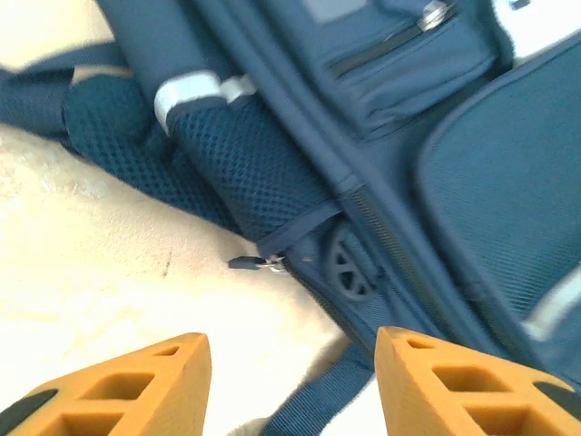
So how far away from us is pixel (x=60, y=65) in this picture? About 17 centimetres from the camera.
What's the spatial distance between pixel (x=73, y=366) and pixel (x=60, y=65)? Straight line: 14 centimetres.
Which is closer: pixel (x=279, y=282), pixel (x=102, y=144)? I'd say pixel (x=102, y=144).
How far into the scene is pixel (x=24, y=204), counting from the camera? Depth: 17 centimetres.
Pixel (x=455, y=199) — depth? About 16 centimetres from the camera.
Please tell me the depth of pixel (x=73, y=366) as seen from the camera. The depth is 16 centimetres.
